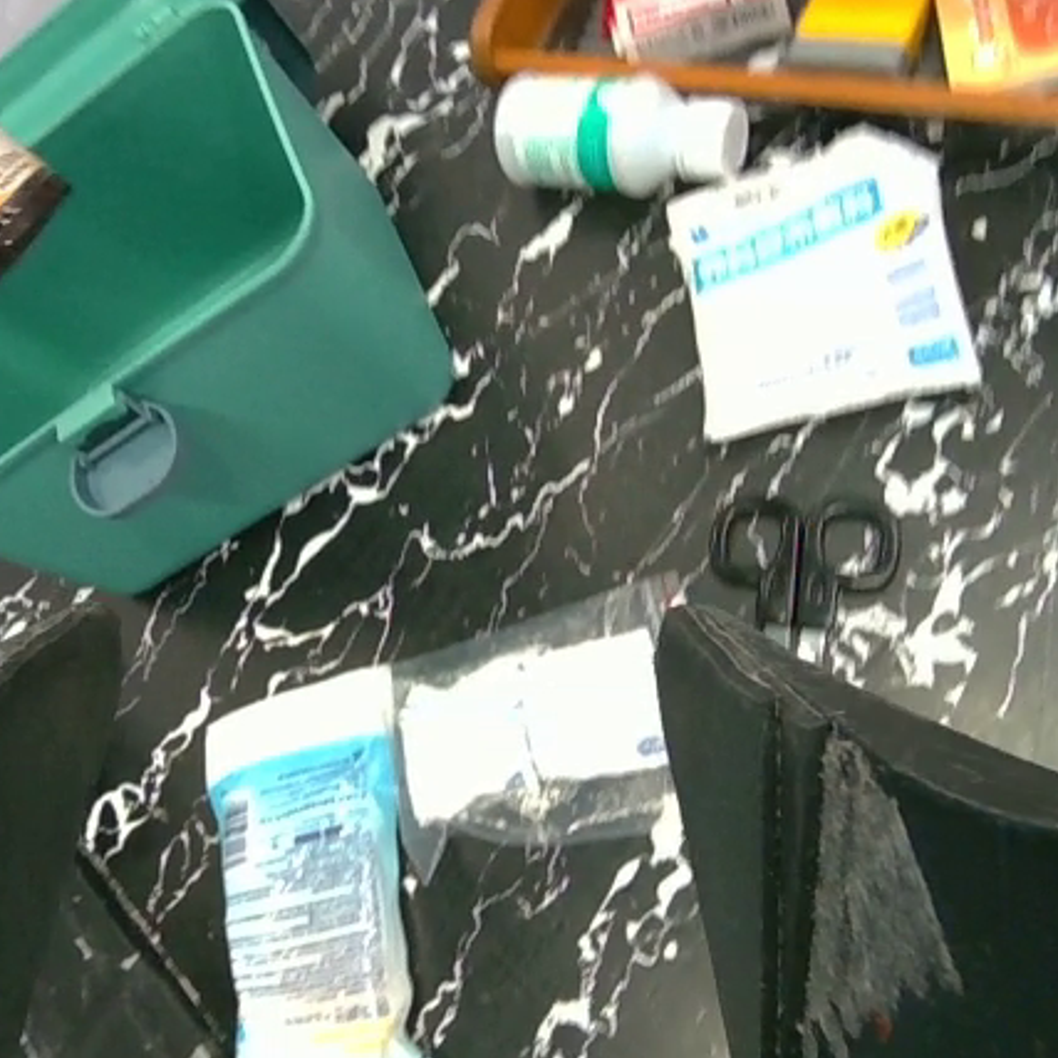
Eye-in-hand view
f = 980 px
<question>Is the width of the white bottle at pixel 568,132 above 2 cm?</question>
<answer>Yes.</answer>
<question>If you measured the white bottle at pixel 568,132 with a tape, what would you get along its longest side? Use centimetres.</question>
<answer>10.2</answer>
